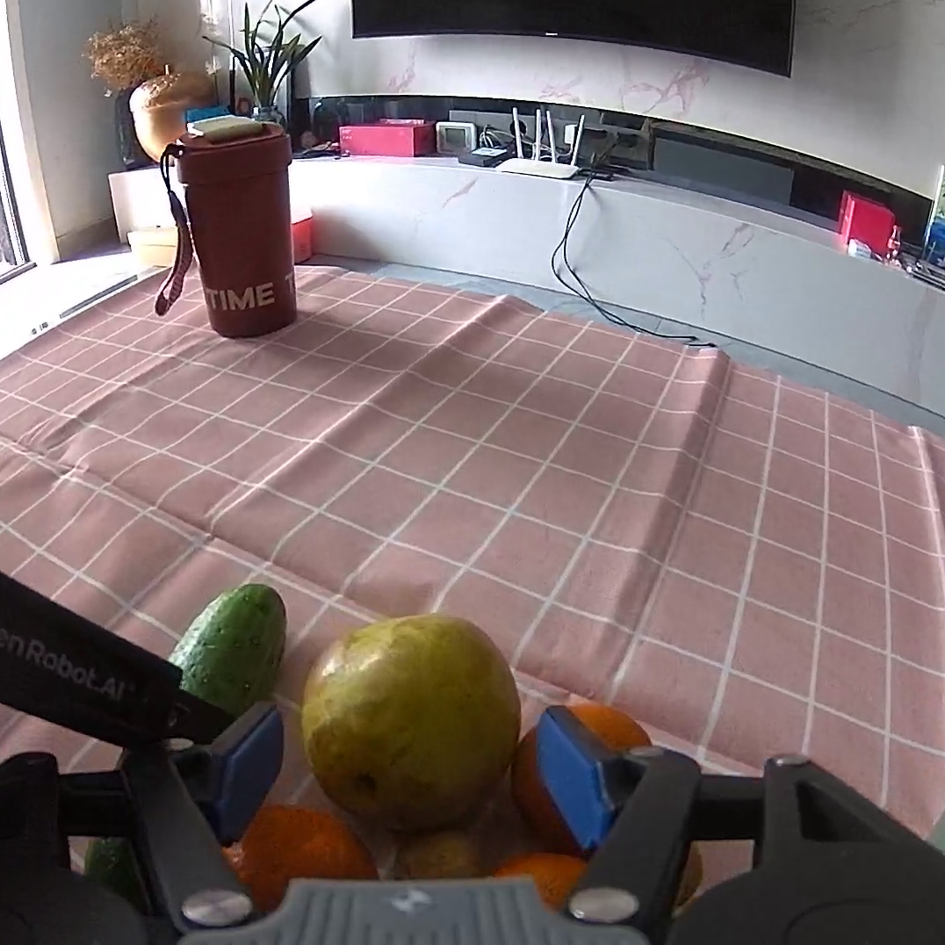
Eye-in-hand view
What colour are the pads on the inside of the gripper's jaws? Blue
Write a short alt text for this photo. A robot gripper reaches over fruit and vegetables on a checked tablecloth in a living room.
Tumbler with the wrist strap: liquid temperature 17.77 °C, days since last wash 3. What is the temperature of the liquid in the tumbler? The liquid in the tumbler is at 17.77 °C.
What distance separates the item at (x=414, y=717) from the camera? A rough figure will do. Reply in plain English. Close to 7 inches.
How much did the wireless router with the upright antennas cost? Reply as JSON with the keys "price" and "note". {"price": null, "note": "The photo doesn't show what the router cost."}
